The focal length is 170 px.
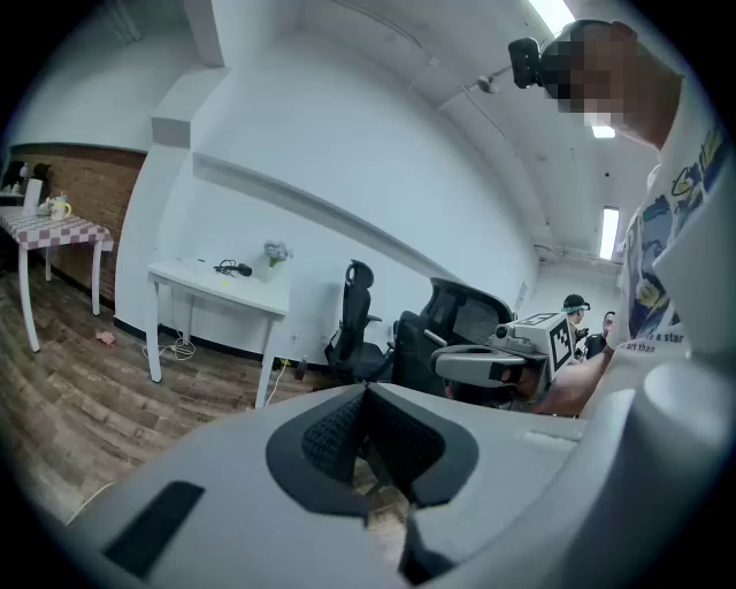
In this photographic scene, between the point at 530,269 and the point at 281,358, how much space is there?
4682 millimetres

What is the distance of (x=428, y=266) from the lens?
1931 mm

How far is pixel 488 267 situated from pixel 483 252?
0.264 meters

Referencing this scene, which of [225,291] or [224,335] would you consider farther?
[224,335]

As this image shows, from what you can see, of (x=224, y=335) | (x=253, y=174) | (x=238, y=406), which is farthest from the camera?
(x=224, y=335)

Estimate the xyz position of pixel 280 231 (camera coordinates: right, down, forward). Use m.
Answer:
(-0.712, -0.494, 1.263)

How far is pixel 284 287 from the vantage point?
51.98 inches

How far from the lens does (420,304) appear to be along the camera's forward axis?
6.564 ft

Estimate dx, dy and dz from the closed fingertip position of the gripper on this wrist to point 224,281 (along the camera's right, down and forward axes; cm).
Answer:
(-85.3, -12.4, 73.9)

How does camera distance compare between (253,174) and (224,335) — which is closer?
(253,174)

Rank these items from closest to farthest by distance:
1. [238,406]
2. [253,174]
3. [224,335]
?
[238,406]
[253,174]
[224,335]

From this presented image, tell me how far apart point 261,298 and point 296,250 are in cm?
60.7

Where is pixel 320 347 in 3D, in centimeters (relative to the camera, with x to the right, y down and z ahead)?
(-47.3, 53.3, 161.6)

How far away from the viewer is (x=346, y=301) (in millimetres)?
1410

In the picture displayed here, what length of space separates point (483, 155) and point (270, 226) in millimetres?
2749

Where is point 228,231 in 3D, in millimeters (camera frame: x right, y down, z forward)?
(-1093, -480, 1094)

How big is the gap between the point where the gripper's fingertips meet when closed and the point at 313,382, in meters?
1.685

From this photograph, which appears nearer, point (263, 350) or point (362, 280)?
point (362, 280)

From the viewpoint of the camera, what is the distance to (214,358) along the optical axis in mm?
1150

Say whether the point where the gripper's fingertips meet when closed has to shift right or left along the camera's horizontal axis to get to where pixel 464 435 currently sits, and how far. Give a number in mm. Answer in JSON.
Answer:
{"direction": "right", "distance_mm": 25}

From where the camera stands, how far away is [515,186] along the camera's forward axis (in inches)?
75.86

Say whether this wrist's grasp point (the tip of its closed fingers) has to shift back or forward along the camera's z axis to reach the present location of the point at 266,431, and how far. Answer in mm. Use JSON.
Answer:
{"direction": "back", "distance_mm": 63}

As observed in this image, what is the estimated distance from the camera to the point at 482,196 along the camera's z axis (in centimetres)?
187.6

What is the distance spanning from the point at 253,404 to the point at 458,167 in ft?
9.881

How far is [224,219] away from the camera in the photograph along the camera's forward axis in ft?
3.479

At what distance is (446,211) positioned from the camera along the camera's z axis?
66.11 inches

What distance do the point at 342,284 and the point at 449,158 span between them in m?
1.841
